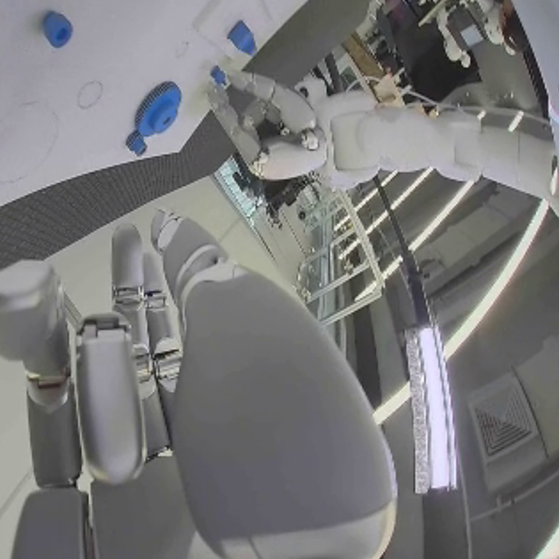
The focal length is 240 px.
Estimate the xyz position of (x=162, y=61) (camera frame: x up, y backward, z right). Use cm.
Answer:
(17.2, -17.6, -9.8)

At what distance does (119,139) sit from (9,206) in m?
0.13

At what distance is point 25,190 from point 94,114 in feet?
0.28

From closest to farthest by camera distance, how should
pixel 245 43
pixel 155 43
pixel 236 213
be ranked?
pixel 155 43
pixel 245 43
pixel 236 213

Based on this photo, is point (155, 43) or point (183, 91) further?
point (183, 91)

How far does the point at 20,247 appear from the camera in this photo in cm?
16.0

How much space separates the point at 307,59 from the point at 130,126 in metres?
0.46

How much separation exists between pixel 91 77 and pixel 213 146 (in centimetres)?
45.9

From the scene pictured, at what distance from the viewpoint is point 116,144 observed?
8.40 inches

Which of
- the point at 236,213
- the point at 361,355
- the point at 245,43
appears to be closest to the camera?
the point at 245,43

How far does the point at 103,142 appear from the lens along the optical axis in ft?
0.63

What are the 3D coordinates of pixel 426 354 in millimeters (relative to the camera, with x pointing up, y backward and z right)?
(-155, -623, 429)

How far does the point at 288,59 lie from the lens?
16.65 inches

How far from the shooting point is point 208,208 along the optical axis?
1.00m

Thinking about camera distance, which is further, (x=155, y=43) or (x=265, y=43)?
(x=265, y=43)

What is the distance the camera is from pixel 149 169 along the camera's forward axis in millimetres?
350

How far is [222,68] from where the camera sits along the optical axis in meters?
0.28

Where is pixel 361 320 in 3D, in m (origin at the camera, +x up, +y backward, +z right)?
(-0.361, -2.757, 0.962)

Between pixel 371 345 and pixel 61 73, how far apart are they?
271.4cm

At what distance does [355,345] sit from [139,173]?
2.58 metres

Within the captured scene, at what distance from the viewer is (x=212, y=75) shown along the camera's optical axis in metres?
0.27

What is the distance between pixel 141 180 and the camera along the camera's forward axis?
352 millimetres

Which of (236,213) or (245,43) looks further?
(236,213)
